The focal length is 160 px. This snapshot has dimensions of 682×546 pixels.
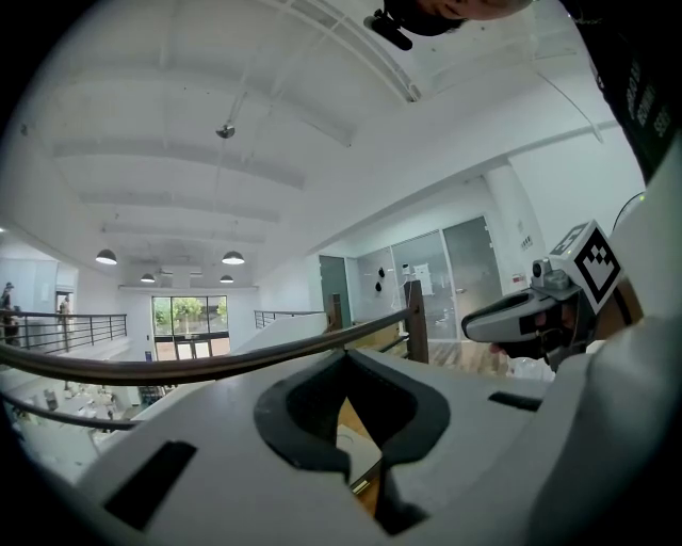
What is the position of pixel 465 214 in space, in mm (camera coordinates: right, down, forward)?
(2552, -1193, 2847)

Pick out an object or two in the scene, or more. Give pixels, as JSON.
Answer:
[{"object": "box", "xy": [358, 450]}]

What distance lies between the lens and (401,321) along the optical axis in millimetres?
1412

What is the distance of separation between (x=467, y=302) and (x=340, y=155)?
3.76m

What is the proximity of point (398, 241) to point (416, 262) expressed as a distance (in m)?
0.75

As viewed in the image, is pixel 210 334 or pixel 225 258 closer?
pixel 225 258

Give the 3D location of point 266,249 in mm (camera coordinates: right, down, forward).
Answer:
(-2721, -781, 5321)

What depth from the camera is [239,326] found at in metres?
5.60

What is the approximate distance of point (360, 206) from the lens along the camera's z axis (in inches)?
84.92

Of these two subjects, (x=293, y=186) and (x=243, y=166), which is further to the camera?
(x=293, y=186)

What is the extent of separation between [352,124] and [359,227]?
5.677 feet

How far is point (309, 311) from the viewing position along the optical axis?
3678mm

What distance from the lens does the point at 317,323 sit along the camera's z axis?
258.8cm

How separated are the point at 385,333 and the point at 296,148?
4370 millimetres

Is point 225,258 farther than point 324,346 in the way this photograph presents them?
Yes

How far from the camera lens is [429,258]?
343.4cm

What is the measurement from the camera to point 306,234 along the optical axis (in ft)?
10.86

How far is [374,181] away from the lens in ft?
6.47
